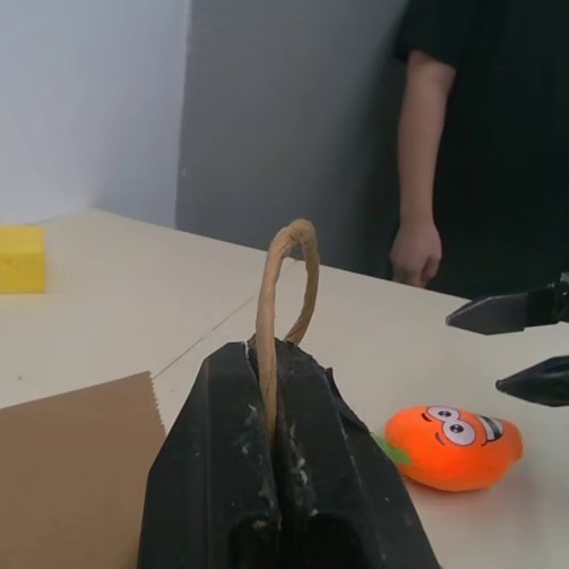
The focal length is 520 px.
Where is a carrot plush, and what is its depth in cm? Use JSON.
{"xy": [459, 451], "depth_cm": 32.7}
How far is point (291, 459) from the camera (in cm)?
6.2
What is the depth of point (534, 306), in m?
0.333
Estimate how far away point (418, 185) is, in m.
0.872
